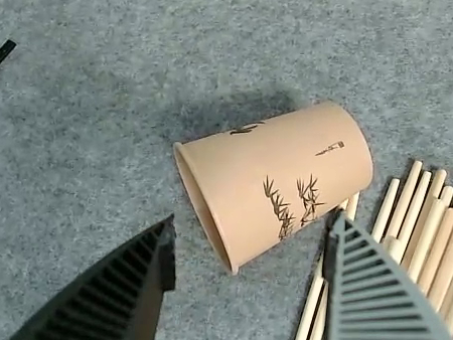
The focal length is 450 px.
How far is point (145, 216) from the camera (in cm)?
27.9
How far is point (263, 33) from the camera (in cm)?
31.0
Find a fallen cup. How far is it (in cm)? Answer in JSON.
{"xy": [275, 184], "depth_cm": 21.4}
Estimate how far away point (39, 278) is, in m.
0.275
